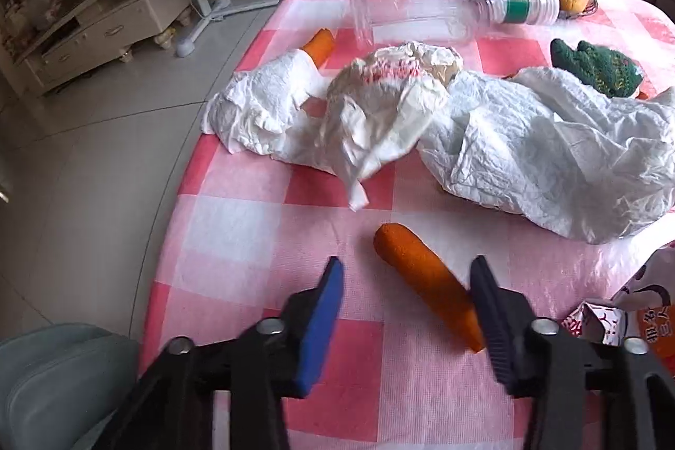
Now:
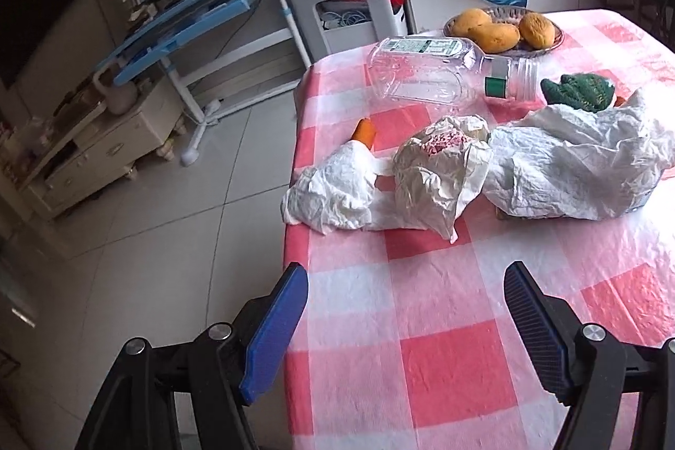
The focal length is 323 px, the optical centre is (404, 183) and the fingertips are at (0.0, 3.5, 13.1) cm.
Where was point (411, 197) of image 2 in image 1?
[324, 133]
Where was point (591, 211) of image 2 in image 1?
[562, 222]
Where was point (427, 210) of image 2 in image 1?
[334, 155]
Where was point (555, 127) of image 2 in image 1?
[548, 93]
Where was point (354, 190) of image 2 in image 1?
[275, 108]
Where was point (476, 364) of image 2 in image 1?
[341, 372]
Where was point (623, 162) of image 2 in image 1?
[629, 170]
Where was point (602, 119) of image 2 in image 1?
[616, 105]
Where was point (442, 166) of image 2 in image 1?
[373, 101]
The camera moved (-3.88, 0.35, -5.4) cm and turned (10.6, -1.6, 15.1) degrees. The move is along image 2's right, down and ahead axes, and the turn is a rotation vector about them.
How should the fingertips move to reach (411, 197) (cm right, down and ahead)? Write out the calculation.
Match in image 1: (324, 133)
Lens distortion: small
With the camera's turn undone = (324, 133) rotated by (-10.6, 1.6, -15.1) degrees = (332, 214)
Shift in x = 332 - 411 = -79 px
Pixels from centre = 332 - 404 = -72 px
Depth = (focal length × move right - pixels from centre × move ahead) / shift = (323 × (-3.88) - (-72) × (-5.4)) / (-79) = (-1253.24 - 388.8) / (-79) = -1642.04 / (-79) = 20.8 cm
Right of the camera = (x - centre x) × depth / focal length = (411 - 404) × 20.8 / 323 = 0.5 cm
Down from the camera = (y - centre y) × depth / focal length = (197 - 183) × 20.8 / 323 = 0.9 cm
Offset = (right, down, depth) - fingertips = (0.5, 0.9, 20.8) - (0.0, 3.5, 13.1) = (0.5, -2.6, 7.7) cm
Would the fingertips close on that exact spot? no
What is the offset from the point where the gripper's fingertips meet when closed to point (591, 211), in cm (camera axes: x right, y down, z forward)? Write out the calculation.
Match in image 1: (562, 222)
Lens distortion: too large to triangulate
Estimated depth ≈ 17.1 cm
Right of the camera ≈ 11.3 cm
Down from the camera ≈ 1.7 cm
Offset = (right, down, depth) - fingertips = (11.3, 1.7, 17.1) - (0.0, 3.5, 13.1) = (11.3, -1.8, 4.0) cm
Would the fingertips close on that exact spot? no
